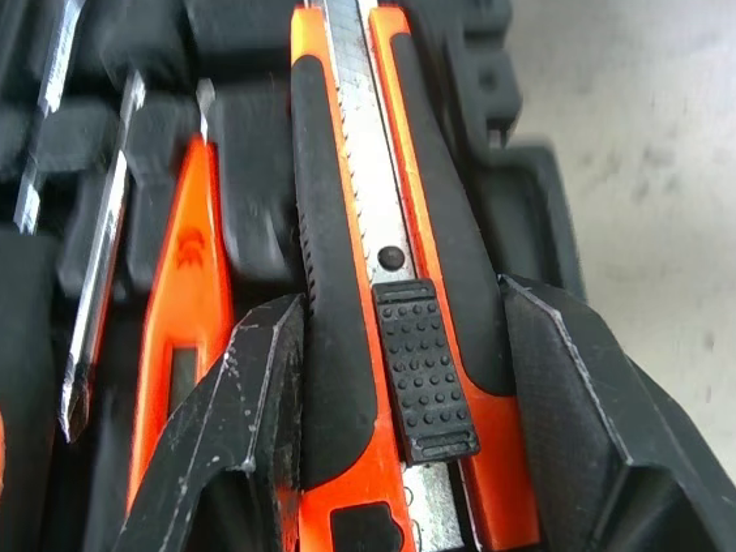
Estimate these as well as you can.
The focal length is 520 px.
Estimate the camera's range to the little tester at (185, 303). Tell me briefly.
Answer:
Roughly 10.5 cm.
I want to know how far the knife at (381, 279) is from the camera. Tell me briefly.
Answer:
Somewhere near 9.5 cm.
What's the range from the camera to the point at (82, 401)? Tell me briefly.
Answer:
The depth is 10.0 cm.
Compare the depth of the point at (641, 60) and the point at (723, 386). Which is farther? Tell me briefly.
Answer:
It's the point at (641, 60).
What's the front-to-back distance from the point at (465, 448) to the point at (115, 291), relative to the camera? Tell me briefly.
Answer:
The point at (115, 291) is 3.1 cm farther back.
